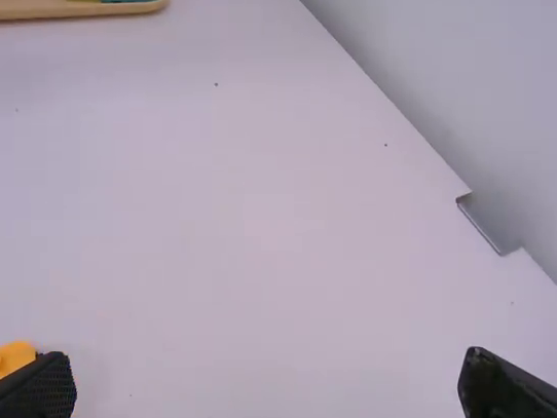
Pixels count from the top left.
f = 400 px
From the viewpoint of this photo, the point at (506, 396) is 7.7 cm away.
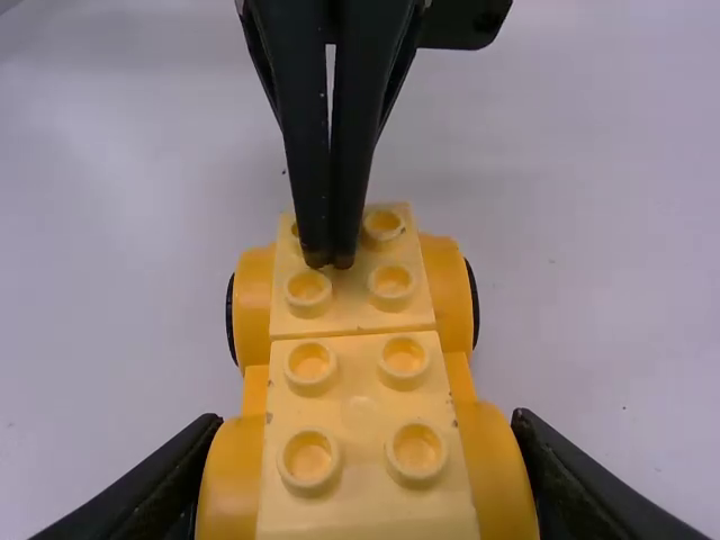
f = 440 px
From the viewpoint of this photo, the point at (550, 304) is 13.7 cm away.
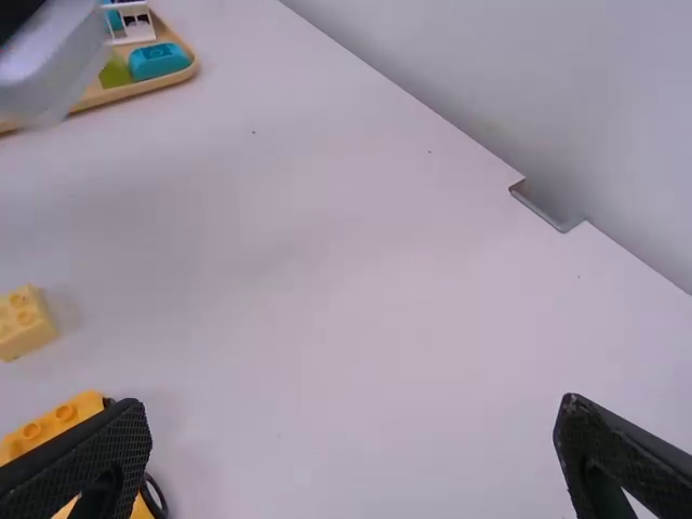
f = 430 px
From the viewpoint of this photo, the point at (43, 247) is 32.4 cm away.
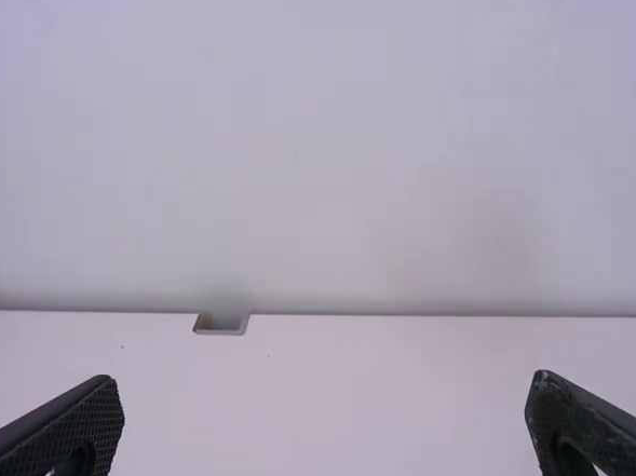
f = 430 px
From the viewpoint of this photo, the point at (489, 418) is 38.3 cm away.
